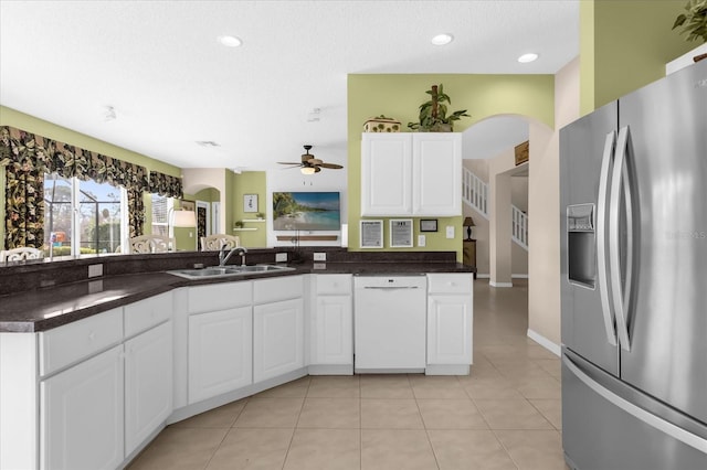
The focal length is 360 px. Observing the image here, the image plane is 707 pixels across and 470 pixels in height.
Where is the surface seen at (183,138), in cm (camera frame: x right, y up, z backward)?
(-277, 158, -593)

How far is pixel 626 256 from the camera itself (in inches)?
51.7

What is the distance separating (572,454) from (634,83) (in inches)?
73.0

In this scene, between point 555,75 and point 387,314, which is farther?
point 555,75

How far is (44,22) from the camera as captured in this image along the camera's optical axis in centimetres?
261

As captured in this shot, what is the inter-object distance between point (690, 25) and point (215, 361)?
3069 mm

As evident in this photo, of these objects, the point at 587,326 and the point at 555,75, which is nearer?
the point at 587,326

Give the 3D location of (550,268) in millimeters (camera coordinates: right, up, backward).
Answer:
(1952, -333, -3596)

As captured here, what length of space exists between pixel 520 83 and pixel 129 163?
6595 mm

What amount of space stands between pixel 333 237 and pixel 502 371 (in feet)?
21.0

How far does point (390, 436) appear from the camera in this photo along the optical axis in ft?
7.04

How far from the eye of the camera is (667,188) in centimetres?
119

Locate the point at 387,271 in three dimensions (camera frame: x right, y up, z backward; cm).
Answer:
(27, -30, -296)

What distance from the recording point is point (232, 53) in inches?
122

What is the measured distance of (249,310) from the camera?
255 centimetres

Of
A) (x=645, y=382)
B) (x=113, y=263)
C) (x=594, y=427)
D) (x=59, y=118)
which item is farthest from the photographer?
(x=59, y=118)

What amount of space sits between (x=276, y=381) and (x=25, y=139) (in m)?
4.58

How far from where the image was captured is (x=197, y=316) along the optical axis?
7.58 ft

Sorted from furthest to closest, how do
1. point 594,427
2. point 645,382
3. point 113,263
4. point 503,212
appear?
point 503,212
point 113,263
point 594,427
point 645,382

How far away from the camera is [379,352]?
2.96 m

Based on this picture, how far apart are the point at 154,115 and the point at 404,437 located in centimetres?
479

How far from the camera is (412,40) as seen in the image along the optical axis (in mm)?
2889

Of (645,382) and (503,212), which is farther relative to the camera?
(503,212)
